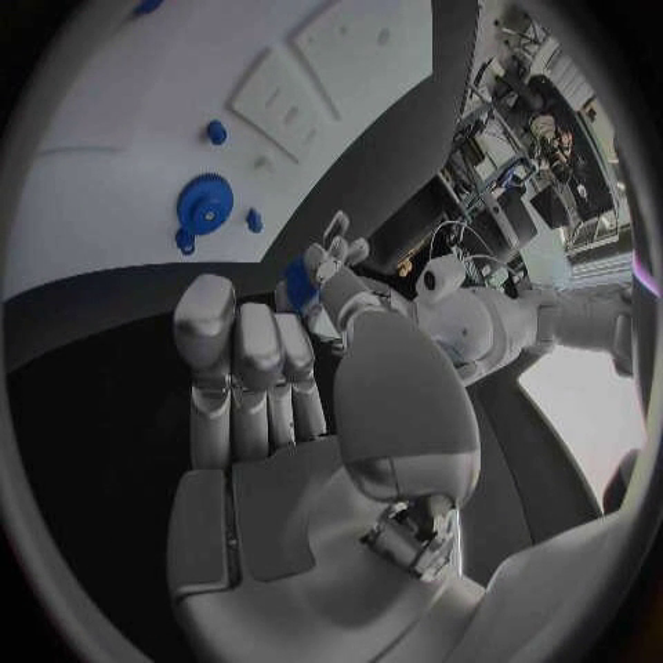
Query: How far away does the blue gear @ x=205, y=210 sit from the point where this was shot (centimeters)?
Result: 14.3
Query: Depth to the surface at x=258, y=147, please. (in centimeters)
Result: 14.6
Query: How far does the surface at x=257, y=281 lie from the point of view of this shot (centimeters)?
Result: 39.2
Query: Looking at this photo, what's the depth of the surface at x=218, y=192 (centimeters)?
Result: 14.4
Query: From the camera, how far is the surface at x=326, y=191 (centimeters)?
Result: 28.4
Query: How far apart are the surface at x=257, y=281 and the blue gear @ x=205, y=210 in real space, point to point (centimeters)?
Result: 25.2
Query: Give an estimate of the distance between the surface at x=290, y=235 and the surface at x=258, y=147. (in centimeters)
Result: 18.8
